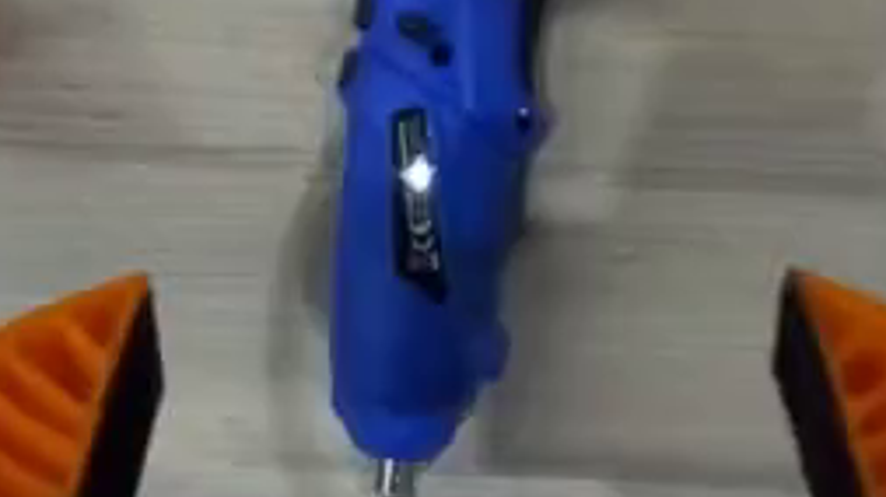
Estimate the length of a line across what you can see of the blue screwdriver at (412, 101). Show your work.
Actual size ≈ 5.4 cm
Edges: (340, 97), (543, 109)
Apparent size = √((543 − 340)² + (109 − 97)²) = 203 px
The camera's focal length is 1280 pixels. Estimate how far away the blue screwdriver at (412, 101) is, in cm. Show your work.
Depth = focal length × actual size ÷ apparent size = 1280 × 5.4 ÷ 203 = 34.0 cm
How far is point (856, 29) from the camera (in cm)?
36.3
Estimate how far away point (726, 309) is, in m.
0.374
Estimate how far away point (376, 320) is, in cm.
33.5
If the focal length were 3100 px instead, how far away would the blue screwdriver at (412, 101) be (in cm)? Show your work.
Depth = focal length × actual size ÷ apparent size = 3100 × 5.4 ÷ 203 = 82.5 cm
